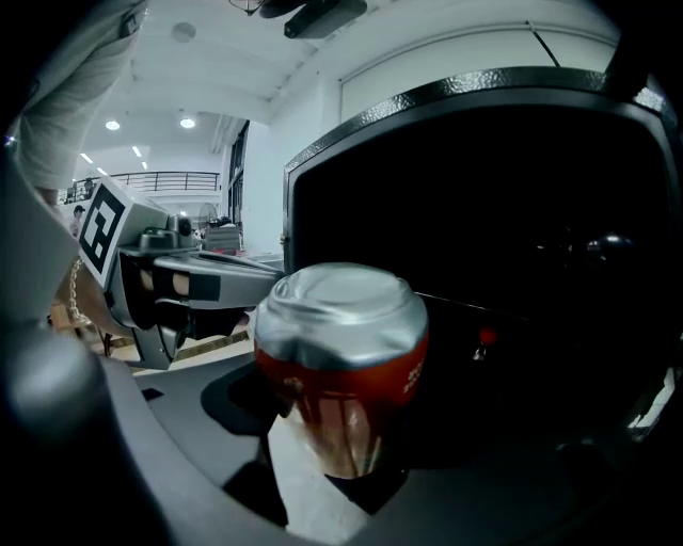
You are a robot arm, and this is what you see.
From the camera's viewpoint, is point (219, 172) closer in than point (244, 244)? (Y/N)
=> N
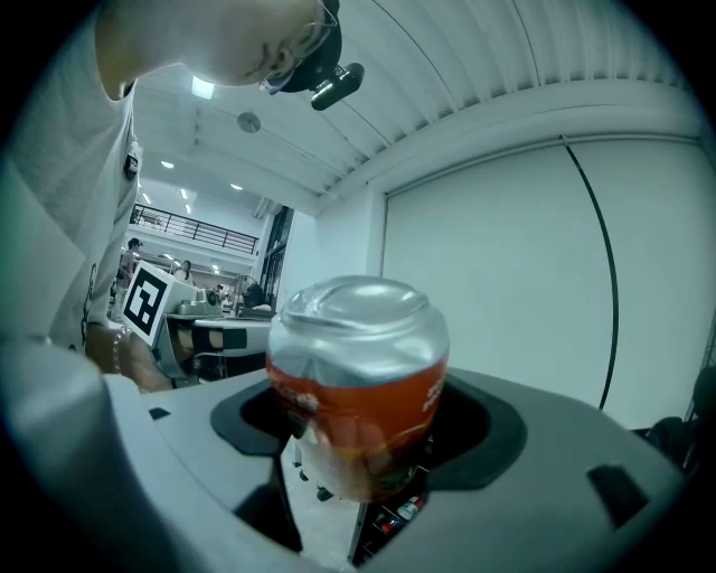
From the camera's viewpoint, is point (297, 163) closer in than point (311, 185)? (Y/N)
=> Y
